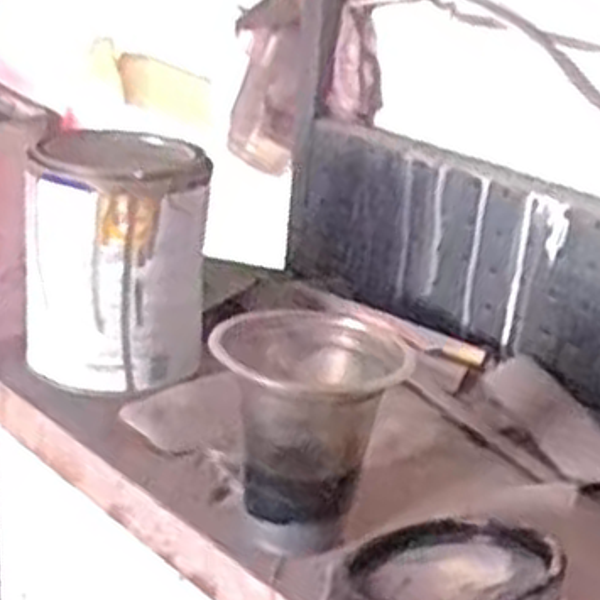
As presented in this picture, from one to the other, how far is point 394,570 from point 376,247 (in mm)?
393

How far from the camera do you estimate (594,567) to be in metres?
0.561

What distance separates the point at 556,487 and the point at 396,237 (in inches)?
11.83

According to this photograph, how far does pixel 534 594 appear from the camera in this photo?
0.489m

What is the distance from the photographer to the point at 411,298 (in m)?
0.875

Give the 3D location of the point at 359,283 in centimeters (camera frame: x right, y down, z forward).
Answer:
(4.5, -1.2, 92.2)

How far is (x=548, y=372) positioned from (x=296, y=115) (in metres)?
0.304

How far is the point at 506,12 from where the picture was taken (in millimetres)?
816

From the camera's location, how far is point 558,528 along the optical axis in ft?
1.924

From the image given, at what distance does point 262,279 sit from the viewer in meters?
0.897

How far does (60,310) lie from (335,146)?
11.13 inches

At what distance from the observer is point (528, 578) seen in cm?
51.1

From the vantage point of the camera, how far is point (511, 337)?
2.604 ft

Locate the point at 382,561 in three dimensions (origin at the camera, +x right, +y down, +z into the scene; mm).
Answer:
(39, 122, 556)

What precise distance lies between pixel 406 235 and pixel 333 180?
95 mm

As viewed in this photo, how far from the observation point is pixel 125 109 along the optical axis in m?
1.274

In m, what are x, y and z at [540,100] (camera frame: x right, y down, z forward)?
(0.157, -0.129, 0.810)
